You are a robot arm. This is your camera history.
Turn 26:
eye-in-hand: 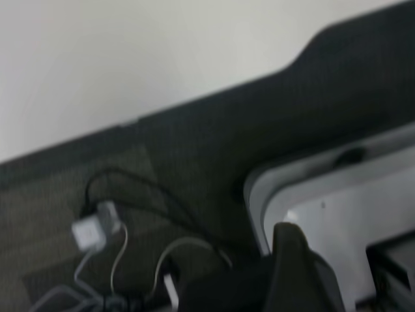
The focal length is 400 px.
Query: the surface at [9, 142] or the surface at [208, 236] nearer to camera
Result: surface at [9, 142]
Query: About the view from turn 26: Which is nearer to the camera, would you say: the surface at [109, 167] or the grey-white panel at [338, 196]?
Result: grey-white panel at [338, 196]
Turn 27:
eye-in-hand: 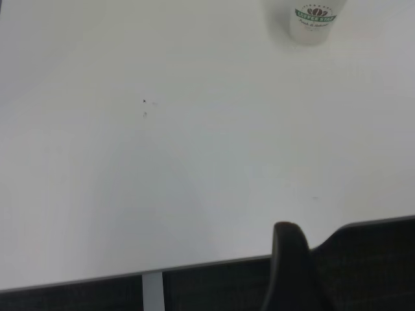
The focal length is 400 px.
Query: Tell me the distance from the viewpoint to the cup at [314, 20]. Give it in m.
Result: 0.56
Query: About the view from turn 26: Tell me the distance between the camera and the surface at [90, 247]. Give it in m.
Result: 1.38
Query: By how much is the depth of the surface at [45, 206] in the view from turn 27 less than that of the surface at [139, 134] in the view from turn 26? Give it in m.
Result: 0.84
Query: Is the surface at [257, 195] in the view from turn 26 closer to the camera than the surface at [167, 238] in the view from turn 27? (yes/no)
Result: no
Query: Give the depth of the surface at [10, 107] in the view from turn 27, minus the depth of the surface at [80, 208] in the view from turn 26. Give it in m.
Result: -0.80
